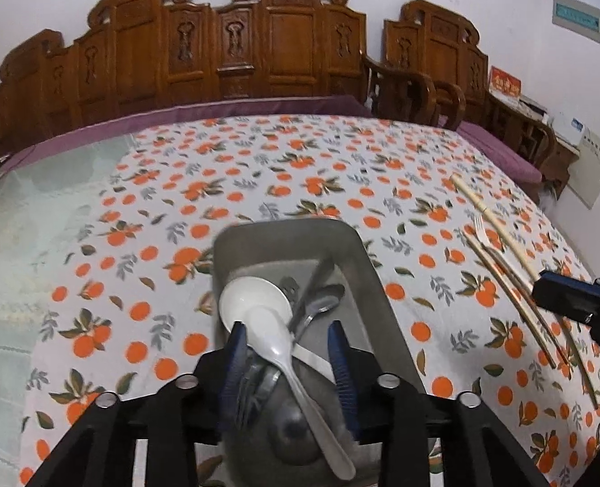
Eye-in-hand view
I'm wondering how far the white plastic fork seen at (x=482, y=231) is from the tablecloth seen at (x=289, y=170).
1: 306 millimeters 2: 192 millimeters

1: 306 millimeters

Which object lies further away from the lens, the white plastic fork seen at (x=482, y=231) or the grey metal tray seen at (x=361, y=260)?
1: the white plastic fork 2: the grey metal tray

1: the white plastic fork

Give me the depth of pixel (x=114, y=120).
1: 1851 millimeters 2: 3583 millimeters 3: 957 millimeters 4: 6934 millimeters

3: 957 millimeters

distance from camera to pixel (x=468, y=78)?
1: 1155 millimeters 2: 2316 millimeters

1: 1155 millimeters

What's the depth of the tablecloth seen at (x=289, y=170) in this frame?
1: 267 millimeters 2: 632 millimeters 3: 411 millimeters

3: 411 millimeters

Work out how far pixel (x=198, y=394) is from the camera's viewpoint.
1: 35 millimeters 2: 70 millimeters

2: 70 millimeters

